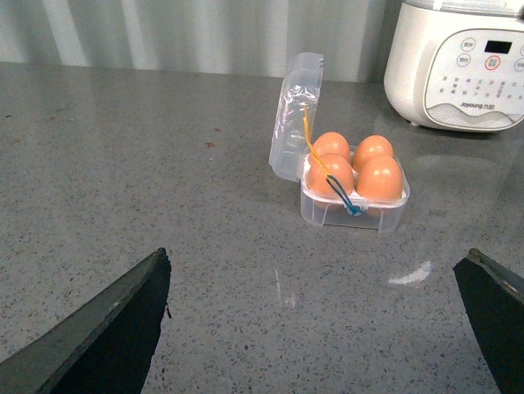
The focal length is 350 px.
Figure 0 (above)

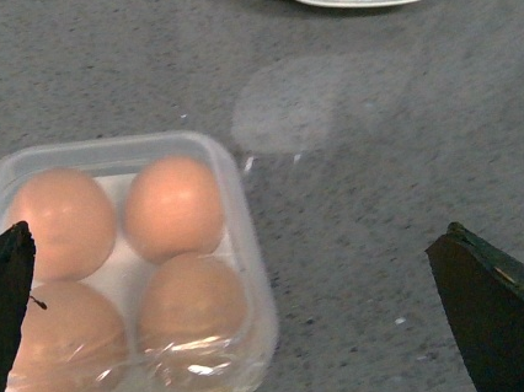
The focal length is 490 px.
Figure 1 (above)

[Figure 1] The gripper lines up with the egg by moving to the left.
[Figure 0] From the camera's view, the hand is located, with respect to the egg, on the left.
